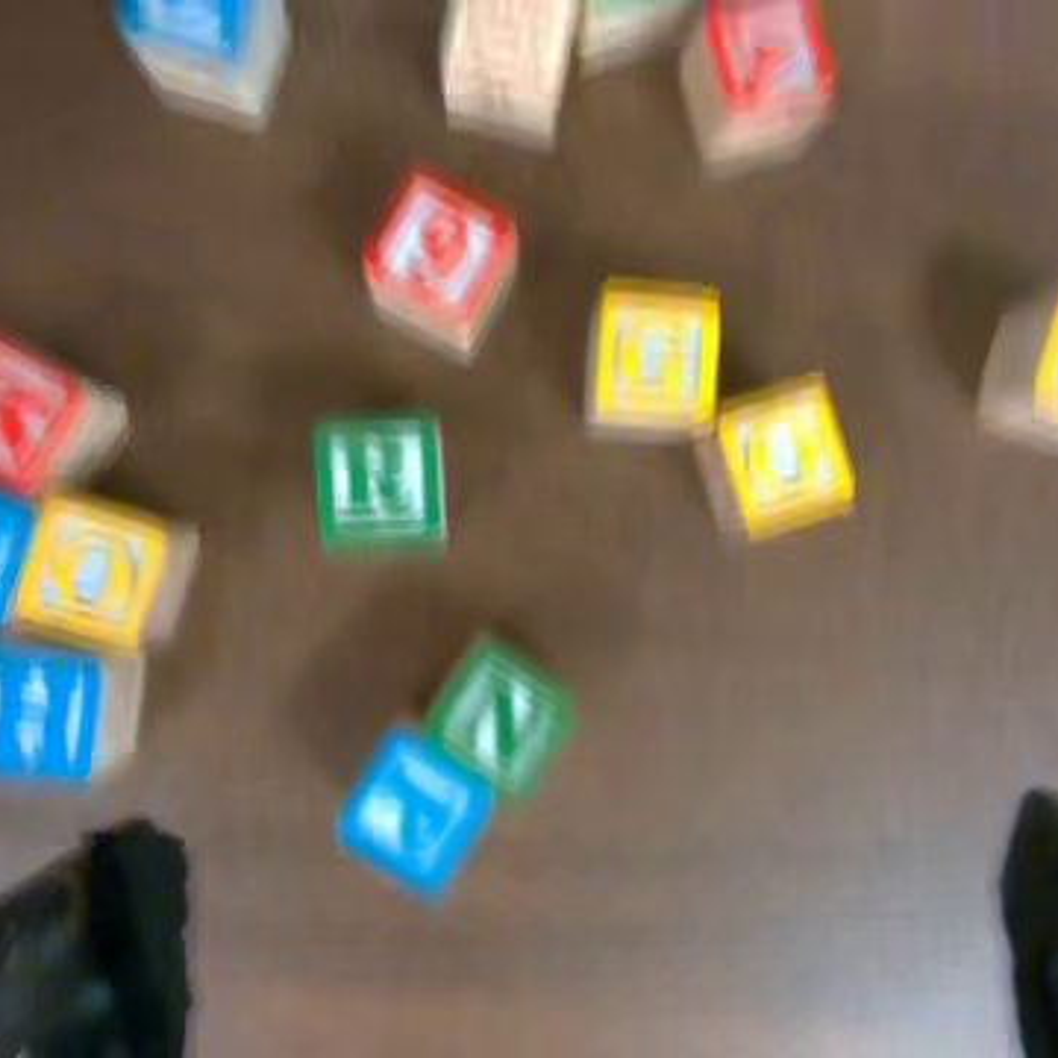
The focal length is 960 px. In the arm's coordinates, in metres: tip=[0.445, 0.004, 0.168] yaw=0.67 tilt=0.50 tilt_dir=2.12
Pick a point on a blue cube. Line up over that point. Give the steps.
Blue cube: pixel (415, 821)
Spot straight below the gripper: (518, 686)
Offset right in the image ≈ -0.025 m
Offset up in the image ≈ -0.034 m
Image right, in the arm's axes = (cos(yaw), sin(yaw)) = (cos(0.67), sin(0.67)) = (0.784, 0.621)
Image up, in the arm's axes = (-sin(yaw), cos(yaw)) = (-0.621, 0.784)
Move = offset right × image right + offset up × image up = -0.025 × (0.784, 0.621) + (-0.034) × (-0.621, 0.784) = (0.002, -0.042) m
Goal = tip + move = (0.445, 0.004) + (0.002, -0.042) = (0.447, -0.038) m
Distance to move = √(0.002² + (-0.042)²) = 0.042 m
Lined up already (within 0.02 m)? 0.042 ≥ 0.02, so no
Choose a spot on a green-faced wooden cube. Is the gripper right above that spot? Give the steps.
Green-faced wooden cube: pixel (498, 724)
Spot straight below the gripper: (518, 686)
Offset right in the image ≈ -0.006 m
Offset up in the image ≈ -0.009 m
Image right, in the arm's axes = (cos(yaw), sin(yaw)) = (cos(0.67), sin(0.67)) = (0.784, 0.621)
Image up, in the arm's axes = (-sin(yaw), cos(yaw)) = (-0.621, 0.784)
Move = offset right × image right + offset up × image up = -0.006 × (0.784, 0.621) + (-0.009) × (-0.621, 0.784) = (0.001, -0.011) m
Goal = tip + move = (0.445, 0.004) + (0.001, -0.011) = (0.446, -0.007) m
Distance to move = √(0.001² + (-0.011)²) = 0.011 m
Lined up (within 0.02 m)? 0.011 < 0.02, so yes
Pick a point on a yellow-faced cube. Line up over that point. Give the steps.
Yellow-faced cube: pixel (656, 321)
Spot straight below the gripper: (518, 686)
Offset right in the image ≈ 0.033 m
Offset up in the image ≈ 0.094 m
Image right, in the arm's axes = (cos(yaw), sin(yaw)) = (cos(0.67), sin(0.67)) = (0.784, 0.621)
Image up, in the arm's axes = (-sin(yaw), cos(yaw)) = (-0.621, 0.784)
Move = offset right × image right + offset up × image up = 0.033 × (0.784, 0.621) + 0.094 × (-0.621, 0.784) = (-0.033, 0.094) m
Goal = tip + move = (0.445, 0.004) + (-0.033, 0.094) = (0.412, 0.098) m
Distance to move = √((-0.033)² + 0.094²) = 0.100 m
Lined up already (within 0.02 m)? 0.100 ≥ 0.02, so no
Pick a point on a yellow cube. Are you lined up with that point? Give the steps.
Yellow cube: pixel (101, 542)
Spot straight below the gripper: (518, 686)
Offset right in the image ≈ -0.104 m
Offset up in the image ≈ 0.035 m
Image right, in the arm's axes = (cos(yaw), sin(yaw)) = (cos(0.67), sin(0.67)) = (0.784, 0.621)
Image up, in the arm's axes = (-sin(yaw), cos(yaw)) = (-0.621, 0.784)
Move = offset right × image right + offset up × image up = -0.104 × (0.784, 0.621) + 0.035 × (-0.621, 0.784) = (-0.103, -0.037) m
Goal = tip + move = (0.445, 0.004) + (-0.103, -0.037) = (0.342, -0.033) m
Distance to move = √((-0.103)² + (-0.037)²) = 0.109 m
Lined up (within 0.02 m)? 0.109 ≥ 0.02, so no
